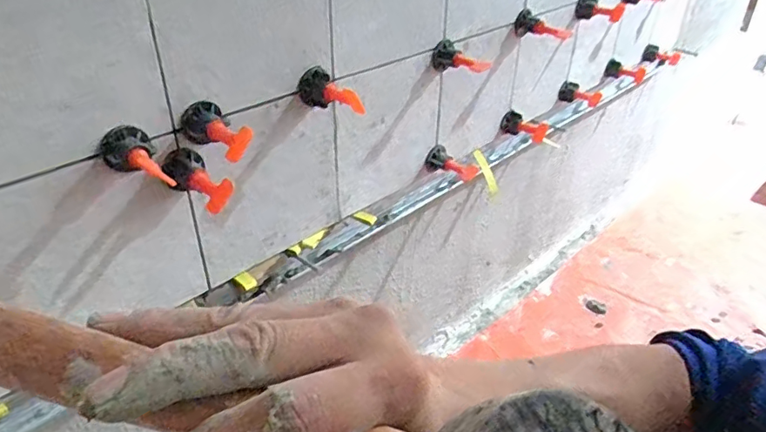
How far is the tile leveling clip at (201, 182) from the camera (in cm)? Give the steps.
Endpoints: (166, 155), (226, 205)
Physical size ≈ 5.6 cm
Size in pixels = √((226 − 166)² + (205 − 155)²) = 78 px
Focal length ≈ 540 px
Distance = focal length × physical size / size in pixels = 540 × 5.6 / 78 = 38.8 cm
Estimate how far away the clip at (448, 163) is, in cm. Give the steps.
Endpoints: (428, 151), (473, 178)
Physical size ≈ 6.2 cm
Size in pixels = √((473 − 428)² + (178 − 151)²) = 52 px
Distance = focal length × physical size / size in pixels = 540 × 6.2 / 52 = 64.4 cm
